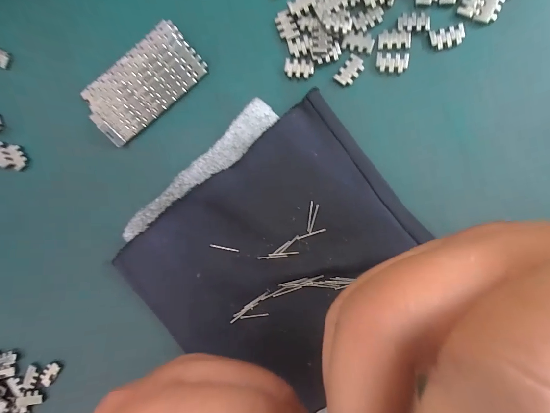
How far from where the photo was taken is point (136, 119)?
0.697 feet

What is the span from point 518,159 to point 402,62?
0.095 meters

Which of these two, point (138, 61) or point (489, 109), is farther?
point (138, 61)

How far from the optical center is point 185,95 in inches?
8.43

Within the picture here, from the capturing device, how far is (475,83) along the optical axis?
0.184 m

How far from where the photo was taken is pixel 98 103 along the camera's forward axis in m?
0.210

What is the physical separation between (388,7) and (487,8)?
59 millimetres

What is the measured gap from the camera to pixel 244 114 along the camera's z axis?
195 mm

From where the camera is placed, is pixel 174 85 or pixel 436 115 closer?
pixel 436 115

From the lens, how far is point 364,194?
18.5 centimetres

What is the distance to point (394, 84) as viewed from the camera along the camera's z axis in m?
0.192

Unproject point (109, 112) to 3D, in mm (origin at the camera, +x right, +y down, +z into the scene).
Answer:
(-119, -67, 209)

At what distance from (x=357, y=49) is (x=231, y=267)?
0.167 m

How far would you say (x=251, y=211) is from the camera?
0.195 metres

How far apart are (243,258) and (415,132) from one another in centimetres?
14.0

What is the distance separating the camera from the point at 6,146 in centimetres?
23.2

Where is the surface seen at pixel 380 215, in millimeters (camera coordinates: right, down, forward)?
(66, 5, 183)

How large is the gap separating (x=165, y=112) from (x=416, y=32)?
0.590 ft

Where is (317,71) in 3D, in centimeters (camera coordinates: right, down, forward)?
(2.9, -9.2, 20.0)

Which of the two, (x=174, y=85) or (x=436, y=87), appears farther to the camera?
(x=174, y=85)

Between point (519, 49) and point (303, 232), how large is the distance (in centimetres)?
17.6
